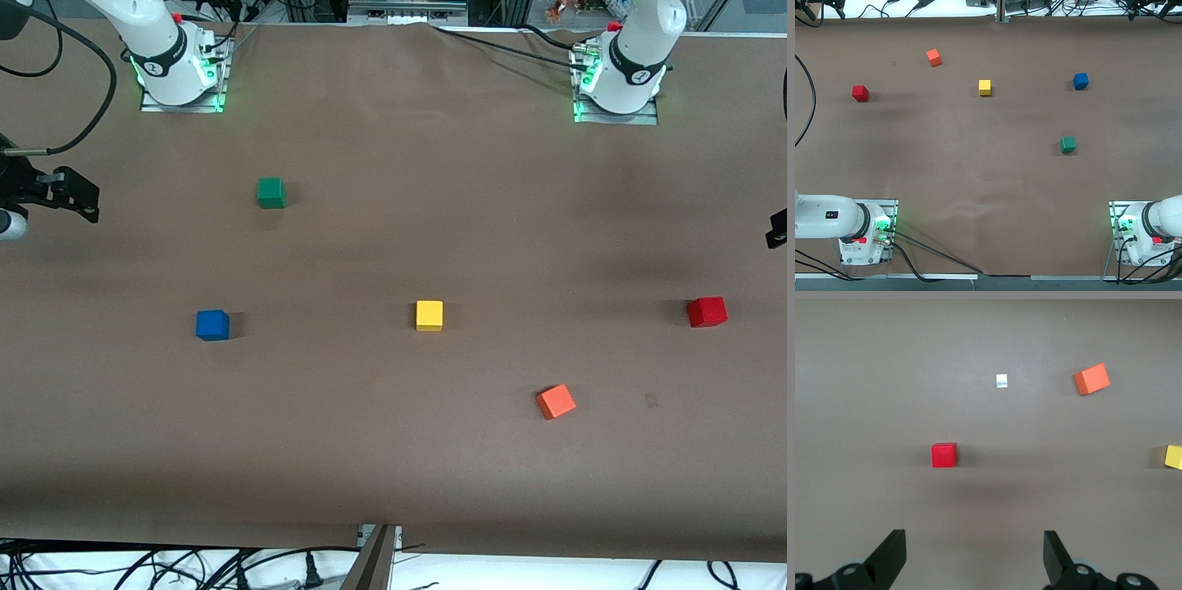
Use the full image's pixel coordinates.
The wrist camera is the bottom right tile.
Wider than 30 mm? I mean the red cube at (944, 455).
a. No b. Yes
b.
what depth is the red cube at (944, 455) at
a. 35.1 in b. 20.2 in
b.
